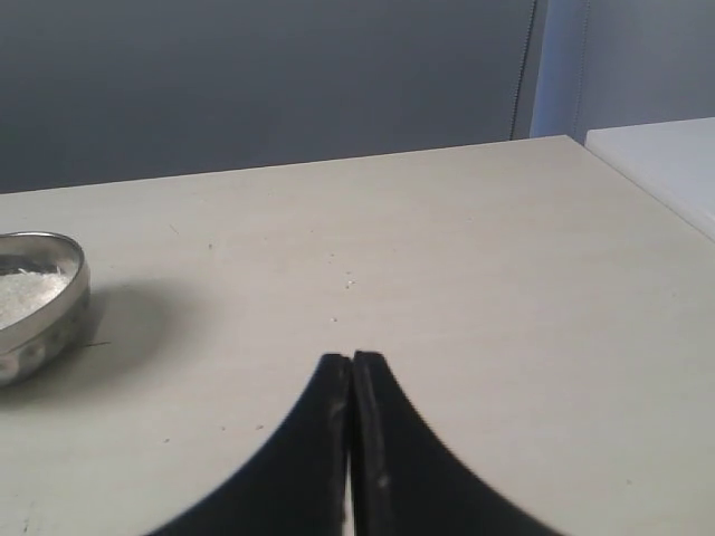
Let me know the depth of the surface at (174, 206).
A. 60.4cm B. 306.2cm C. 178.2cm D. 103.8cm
A. 60.4cm
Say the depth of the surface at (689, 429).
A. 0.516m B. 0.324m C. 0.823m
B. 0.324m
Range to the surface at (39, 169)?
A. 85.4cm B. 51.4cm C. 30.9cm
A. 85.4cm
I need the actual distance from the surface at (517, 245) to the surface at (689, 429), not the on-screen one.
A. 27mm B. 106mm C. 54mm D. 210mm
D. 210mm
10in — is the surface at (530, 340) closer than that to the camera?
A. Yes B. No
B. No
